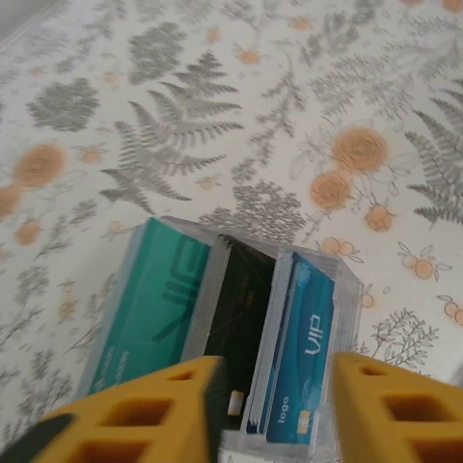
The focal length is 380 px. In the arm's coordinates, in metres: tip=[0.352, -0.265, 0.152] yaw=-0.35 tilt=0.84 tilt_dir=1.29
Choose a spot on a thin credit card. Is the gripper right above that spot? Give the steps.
Thin credit card: at (298, 373)
Where the gripper would land: (293, 380)
Error right in the image ≈ 0.002 m
Error up in the image ≈ 0.003 m
Image right, in the arm's axes = (cos(yaw), sin(yaw)) = (cos(-0.35), sin(-0.35)) = (0.939, -0.343)
Image up, in the arm's axes = (-sin(yaw), cos(yaw)) = (0.343, 0.939)
Move = error right * image right + error up * image up = 0.002 * (0.939, -0.343) + 0.003 * (0.343, 0.939) = (0.003, 0.002) m
New position = tip + move = (0.352, -0.265) + (0.003, 0.002) = (0.355, -0.263) m
Length of the move = sqrt(0.003^2 + 0.002^2) = 0.004 m
Lined up (within 0.02 m)? 0.004 < 0.02, so yes
